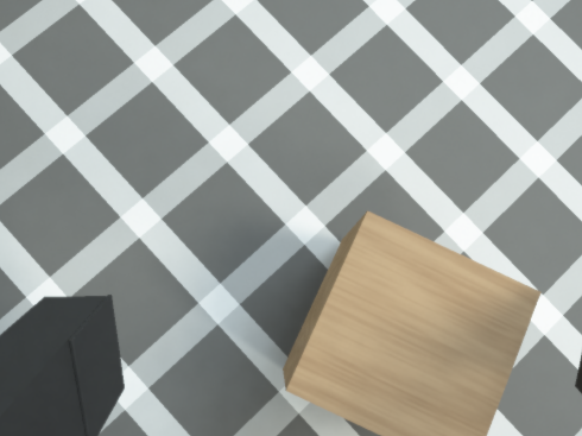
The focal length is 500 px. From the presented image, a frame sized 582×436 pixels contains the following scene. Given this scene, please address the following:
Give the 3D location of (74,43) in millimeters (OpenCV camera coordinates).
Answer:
(-72, -58, 170)

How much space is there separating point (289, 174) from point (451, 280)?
69 mm

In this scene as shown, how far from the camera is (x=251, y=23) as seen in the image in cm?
17.4

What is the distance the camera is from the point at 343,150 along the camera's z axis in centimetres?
16.6

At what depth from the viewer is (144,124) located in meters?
0.166

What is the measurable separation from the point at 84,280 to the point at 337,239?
0.080 meters

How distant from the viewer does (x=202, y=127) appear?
166 mm

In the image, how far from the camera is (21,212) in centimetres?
15.9

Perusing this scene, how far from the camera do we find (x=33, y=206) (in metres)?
0.159

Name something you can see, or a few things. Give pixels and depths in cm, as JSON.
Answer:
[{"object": "cube", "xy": [411, 341], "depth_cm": 11.1}]

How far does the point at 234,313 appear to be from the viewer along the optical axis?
15.5cm

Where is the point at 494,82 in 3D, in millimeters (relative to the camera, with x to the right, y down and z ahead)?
(71, -47, 173)

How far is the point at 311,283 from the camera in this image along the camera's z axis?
0.157 meters

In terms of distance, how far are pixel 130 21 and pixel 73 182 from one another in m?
0.058
